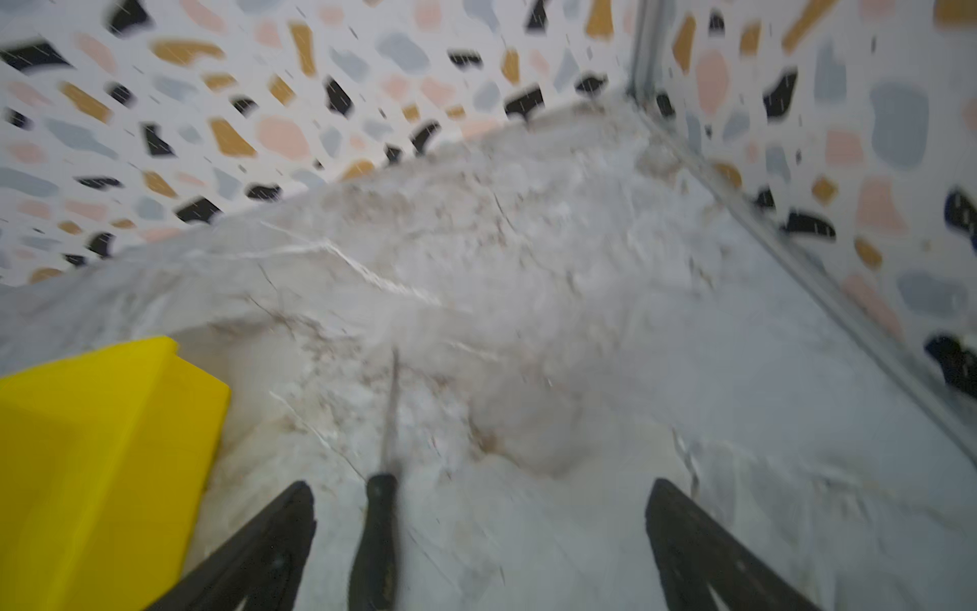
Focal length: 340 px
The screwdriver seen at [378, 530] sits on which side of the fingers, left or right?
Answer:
left
